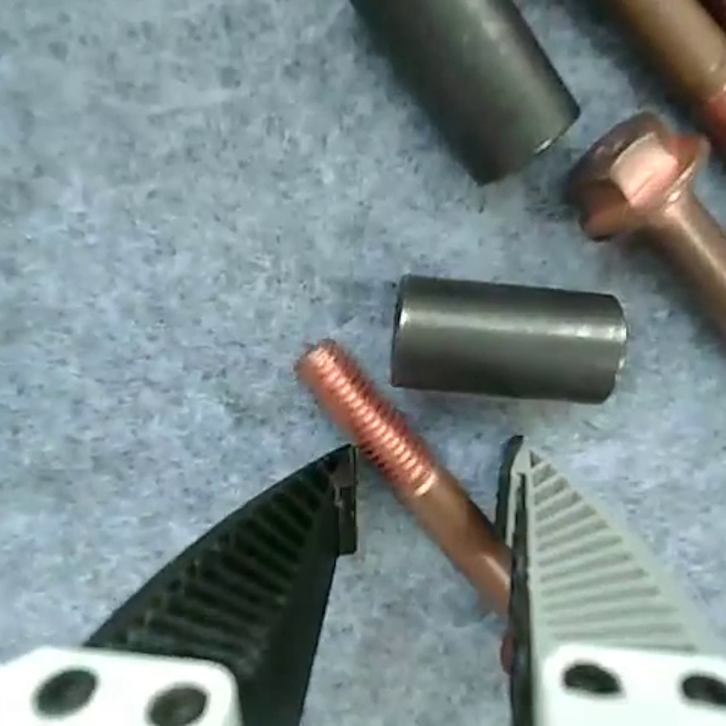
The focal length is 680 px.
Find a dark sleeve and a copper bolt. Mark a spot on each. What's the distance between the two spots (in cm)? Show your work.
Dark sleeve: pixel (507, 341), depth ≈ 9.8 cm
Copper bolt: pixel (394, 454), depth ≈ 10.4 cm
Difference in the image plane ≈ 2.4 cm
Depth difference = 10.4 - 9.8 = 0.6 cm
Straight-line distance = sqrt(difference in the image plane^2 + depth difference^2) = sqrt(2.4^2 + 0.6^2) = 2.5 cm
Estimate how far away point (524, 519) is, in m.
0.100
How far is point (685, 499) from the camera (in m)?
0.122
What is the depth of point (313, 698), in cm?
13.4
